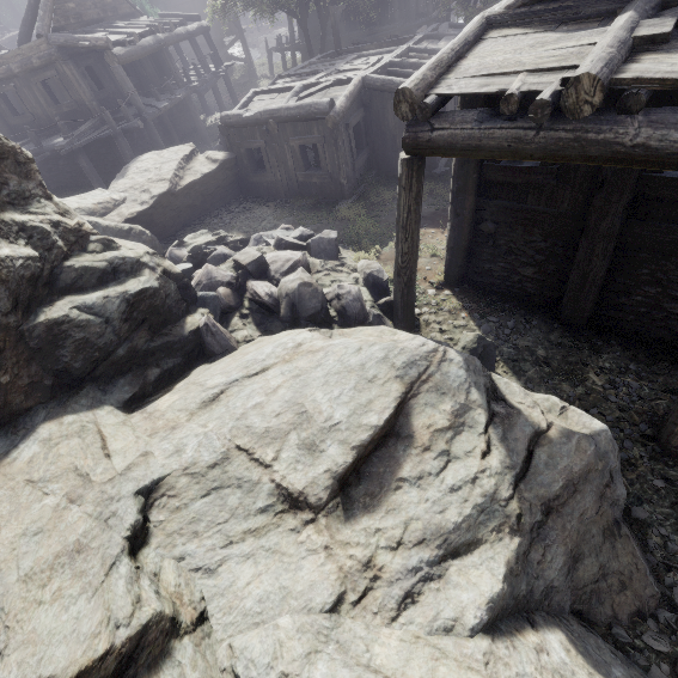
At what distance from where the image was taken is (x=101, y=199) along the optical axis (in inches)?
452

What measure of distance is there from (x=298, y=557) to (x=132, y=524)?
1734mm

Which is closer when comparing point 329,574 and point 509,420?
point 329,574

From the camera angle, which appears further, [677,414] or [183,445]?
[677,414]

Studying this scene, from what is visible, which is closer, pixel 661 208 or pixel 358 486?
pixel 358 486

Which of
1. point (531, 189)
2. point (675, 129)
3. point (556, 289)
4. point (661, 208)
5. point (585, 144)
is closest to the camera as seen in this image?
point (675, 129)

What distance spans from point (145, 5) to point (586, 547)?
37.4 m

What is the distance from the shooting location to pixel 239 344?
767 centimetres

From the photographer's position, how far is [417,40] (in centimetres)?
1581

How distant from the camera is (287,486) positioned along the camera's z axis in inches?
172

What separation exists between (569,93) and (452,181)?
3554mm

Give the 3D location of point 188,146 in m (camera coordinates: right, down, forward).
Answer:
(-5.69, -7.25, 14.12)

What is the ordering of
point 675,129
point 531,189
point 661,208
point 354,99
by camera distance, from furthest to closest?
point 354,99 > point 531,189 > point 661,208 > point 675,129

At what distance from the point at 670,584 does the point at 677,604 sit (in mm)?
199

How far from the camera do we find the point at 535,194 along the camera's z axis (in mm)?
7000

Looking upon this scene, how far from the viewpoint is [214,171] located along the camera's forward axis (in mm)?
13357

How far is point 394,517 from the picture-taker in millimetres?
4283

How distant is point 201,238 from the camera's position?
11654mm

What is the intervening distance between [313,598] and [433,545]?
4.46ft

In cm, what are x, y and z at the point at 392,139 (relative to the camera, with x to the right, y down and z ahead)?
(188, -707, 1347)

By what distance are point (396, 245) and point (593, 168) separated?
130 inches

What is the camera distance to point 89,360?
230 inches

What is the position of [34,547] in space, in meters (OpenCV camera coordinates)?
(-2.81, 1.91, 3.48)
